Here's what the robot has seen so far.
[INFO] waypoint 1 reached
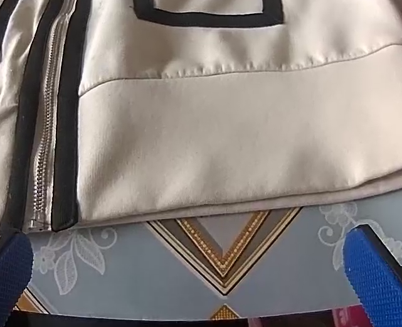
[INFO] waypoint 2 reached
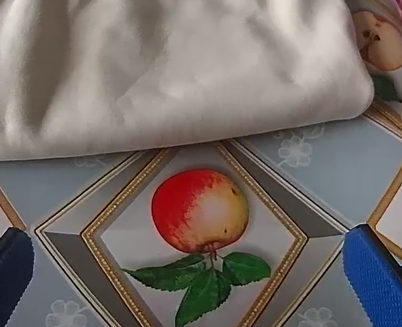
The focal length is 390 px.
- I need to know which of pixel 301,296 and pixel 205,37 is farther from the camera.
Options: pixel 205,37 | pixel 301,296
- pixel 205,37
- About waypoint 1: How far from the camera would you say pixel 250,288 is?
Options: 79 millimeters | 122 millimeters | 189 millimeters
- 189 millimeters
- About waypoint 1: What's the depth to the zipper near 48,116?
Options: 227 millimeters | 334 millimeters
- 227 millimeters
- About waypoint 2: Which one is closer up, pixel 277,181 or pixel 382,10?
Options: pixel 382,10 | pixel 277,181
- pixel 277,181
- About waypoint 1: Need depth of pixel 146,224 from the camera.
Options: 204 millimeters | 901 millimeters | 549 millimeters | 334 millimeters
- 204 millimeters
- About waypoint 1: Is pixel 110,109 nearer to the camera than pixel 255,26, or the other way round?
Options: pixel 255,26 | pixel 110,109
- pixel 110,109
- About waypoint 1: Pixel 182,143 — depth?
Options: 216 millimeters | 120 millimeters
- 216 millimeters
